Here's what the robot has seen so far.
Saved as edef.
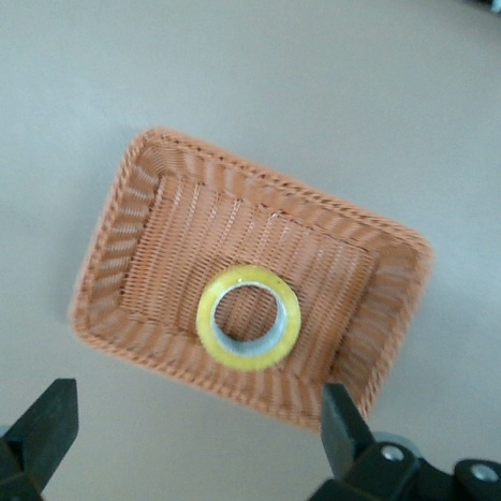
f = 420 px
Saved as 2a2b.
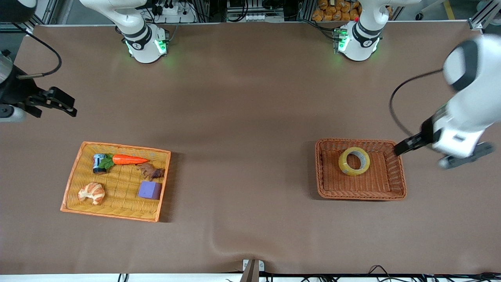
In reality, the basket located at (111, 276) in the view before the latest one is 24 cm wide.
